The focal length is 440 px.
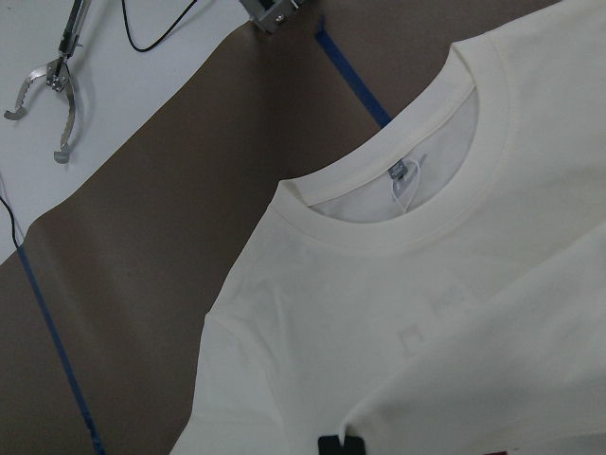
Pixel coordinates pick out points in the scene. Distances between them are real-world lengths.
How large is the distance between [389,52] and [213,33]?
11.13 inches

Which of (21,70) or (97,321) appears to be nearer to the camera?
(97,321)

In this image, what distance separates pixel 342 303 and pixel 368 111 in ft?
0.495

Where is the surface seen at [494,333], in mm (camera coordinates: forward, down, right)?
(197, 48, 86)

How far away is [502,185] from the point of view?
299 millimetres

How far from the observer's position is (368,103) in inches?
13.46

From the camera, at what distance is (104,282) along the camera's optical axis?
43.7 centimetres

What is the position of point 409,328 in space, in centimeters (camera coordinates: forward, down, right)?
(31.6, 7.4, 7.6)

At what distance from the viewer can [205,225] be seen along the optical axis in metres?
0.394

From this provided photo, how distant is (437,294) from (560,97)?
0.155 metres

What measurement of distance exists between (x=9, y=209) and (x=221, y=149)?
462 mm

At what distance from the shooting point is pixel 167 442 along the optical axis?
0.393 metres

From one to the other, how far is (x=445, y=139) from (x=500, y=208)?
0.204 feet

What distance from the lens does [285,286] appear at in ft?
1.176

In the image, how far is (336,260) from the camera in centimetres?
34.2

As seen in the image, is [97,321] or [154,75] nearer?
[97,321]

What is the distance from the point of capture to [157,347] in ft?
1.330

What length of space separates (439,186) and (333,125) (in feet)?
0.320

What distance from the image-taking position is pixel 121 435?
41.4 cm

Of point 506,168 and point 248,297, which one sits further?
point 248,297

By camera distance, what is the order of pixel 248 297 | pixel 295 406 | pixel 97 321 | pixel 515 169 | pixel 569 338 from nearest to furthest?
pixel 569 338 → pixel 515 169 → pixel 295 406 → pixel 248 297 → pixel 97 321

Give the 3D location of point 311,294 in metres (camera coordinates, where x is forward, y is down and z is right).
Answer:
(0.348, 0.054, 0.005)

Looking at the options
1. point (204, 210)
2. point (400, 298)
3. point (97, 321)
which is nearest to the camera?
point (400, 298)
